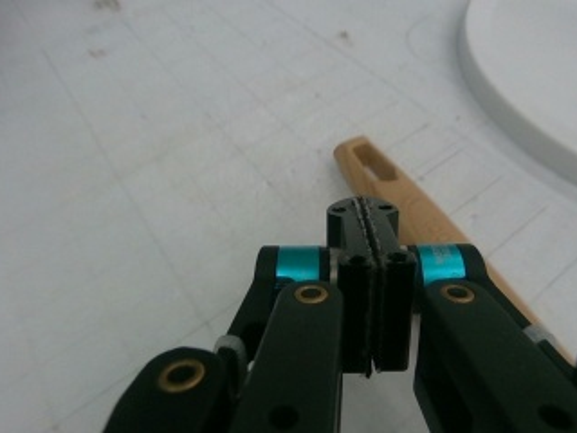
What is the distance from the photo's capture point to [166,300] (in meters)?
0.13

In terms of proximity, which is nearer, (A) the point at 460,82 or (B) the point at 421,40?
(A) the point at 460,82

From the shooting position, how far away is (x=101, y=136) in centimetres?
18.4

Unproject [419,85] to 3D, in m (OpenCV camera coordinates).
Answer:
(0.063, -0.062, 0.182)

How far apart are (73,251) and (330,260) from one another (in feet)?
0.36

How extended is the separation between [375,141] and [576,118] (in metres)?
0.08

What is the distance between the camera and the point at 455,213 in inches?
5.47

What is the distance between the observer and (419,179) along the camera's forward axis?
150 mm

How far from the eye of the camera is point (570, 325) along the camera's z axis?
11.1 centimetres

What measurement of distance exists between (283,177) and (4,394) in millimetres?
112

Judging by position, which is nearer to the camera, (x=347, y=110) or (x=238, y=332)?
(x=238, y=332)

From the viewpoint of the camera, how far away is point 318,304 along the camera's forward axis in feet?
0.21

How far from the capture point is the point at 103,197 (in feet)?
0.53

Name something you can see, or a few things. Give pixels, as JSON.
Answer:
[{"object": "handle", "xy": [406, 204]}]

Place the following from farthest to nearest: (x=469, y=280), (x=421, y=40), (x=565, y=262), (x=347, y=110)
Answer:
(x=421, y=40), (x=347, y=110), (x=565, y=262), (x=469, y=280)

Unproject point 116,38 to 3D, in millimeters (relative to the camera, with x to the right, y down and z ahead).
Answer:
(-99, -103, 234)

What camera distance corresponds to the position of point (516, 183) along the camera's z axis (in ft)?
0.47

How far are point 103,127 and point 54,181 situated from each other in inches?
1.34
